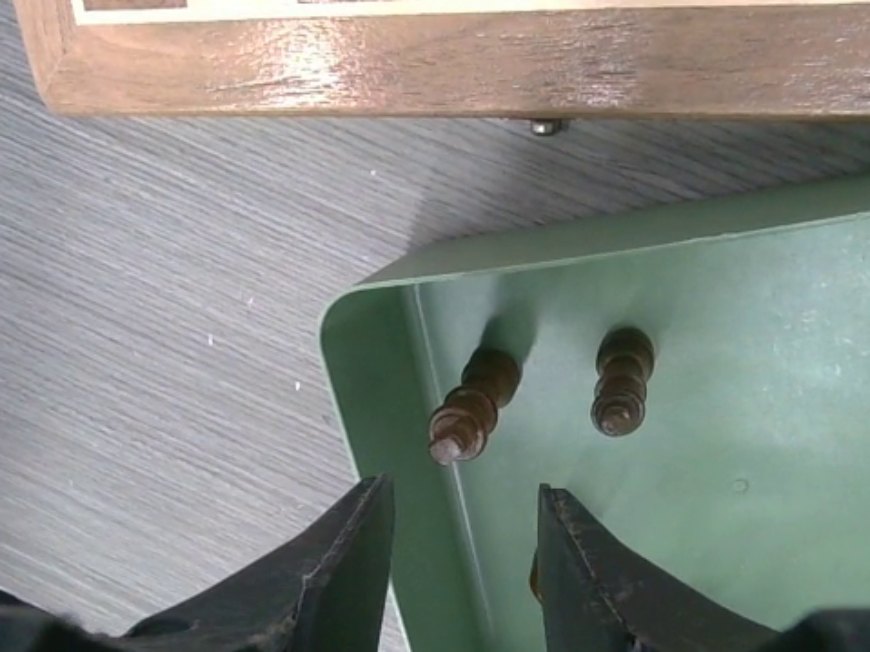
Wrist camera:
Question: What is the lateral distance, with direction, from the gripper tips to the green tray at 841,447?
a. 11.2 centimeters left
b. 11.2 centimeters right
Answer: b. 11.2 centimeters right

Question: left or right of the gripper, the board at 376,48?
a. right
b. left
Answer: b. left

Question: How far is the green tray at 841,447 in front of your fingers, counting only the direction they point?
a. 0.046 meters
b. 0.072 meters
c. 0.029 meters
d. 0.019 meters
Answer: a. 0.046 meters

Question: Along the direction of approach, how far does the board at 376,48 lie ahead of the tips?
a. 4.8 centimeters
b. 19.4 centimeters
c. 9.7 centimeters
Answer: c. 9.7 centimeters

